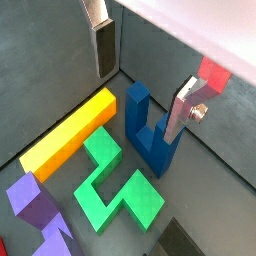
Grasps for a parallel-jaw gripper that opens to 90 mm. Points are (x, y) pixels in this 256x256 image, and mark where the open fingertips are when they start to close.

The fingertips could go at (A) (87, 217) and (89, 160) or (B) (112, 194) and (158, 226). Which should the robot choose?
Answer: B

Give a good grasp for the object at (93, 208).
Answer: [[108, 186], [108, 253]]

